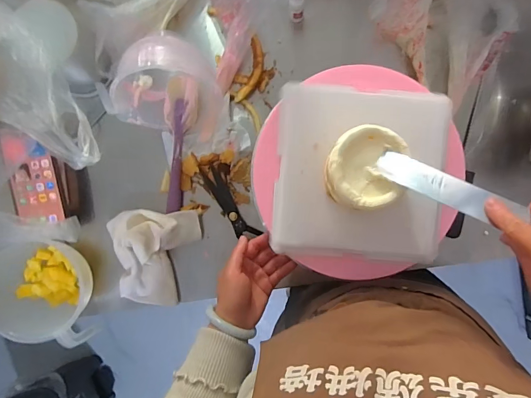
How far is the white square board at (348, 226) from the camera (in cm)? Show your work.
Edges: (279, 169), (444, 169)
True size ≈ 22.0 cm
Apparent size = 444 - 279 = 165 px
Focal length ≈ 370 px
Depth = focal length · true size / apparent size = 370 · 22.0 / 165 = 49.3 cm
